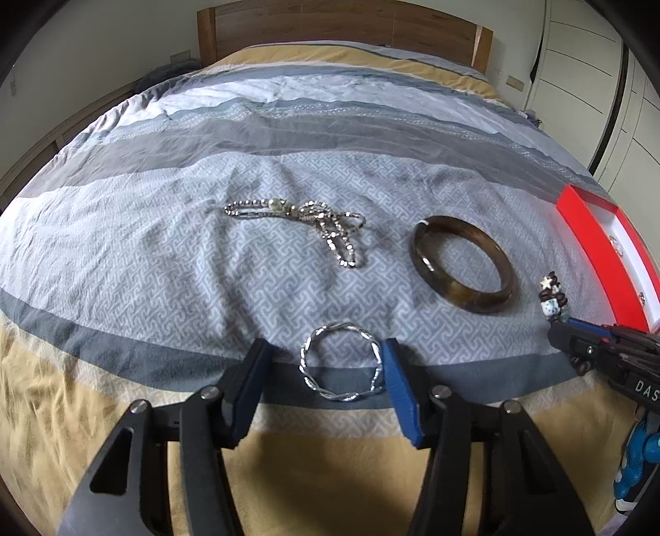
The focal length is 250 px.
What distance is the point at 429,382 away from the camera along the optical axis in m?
0.082

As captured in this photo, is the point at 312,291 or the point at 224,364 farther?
the point at 312,291

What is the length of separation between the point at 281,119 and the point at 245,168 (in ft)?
0.501

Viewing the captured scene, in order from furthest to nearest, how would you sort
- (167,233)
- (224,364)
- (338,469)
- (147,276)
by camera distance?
(167,233) → (147,276) → (224,364) → (338,469)

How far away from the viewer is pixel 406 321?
0.117m

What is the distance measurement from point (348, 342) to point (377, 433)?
4.3 cm

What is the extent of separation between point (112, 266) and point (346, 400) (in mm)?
169

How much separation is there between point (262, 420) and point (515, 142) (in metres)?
0.617

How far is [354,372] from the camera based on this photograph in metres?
0.103

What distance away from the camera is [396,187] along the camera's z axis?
0.185 m

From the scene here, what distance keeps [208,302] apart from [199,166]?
0.505 ft

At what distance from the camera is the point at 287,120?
0.280 meters

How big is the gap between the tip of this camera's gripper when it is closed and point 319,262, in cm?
4.3

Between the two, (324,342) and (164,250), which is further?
(164,250)

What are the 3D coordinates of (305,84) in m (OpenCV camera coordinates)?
(-0.050, -0.449, 0.463)

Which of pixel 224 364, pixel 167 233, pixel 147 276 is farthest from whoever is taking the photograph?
pixel 167 233

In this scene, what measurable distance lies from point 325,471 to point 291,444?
0.018 meters

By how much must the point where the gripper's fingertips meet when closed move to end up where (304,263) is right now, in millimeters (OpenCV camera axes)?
(-12, -42, 5)

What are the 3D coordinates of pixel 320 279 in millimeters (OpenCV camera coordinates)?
(-3, 1, 130)

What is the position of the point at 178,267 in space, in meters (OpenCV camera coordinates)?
(-0.086, -0.006, 0.129)

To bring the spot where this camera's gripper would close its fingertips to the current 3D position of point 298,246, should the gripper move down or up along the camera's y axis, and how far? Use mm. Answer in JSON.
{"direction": "up", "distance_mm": 52}

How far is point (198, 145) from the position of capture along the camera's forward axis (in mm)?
237

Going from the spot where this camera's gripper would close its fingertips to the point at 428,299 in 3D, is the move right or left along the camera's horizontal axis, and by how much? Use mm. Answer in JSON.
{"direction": "right", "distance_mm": 53}

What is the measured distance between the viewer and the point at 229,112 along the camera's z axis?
31.5cm

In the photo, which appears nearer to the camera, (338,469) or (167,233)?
(338,469)

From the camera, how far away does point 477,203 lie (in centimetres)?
18.5

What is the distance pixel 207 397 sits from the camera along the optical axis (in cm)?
7.0
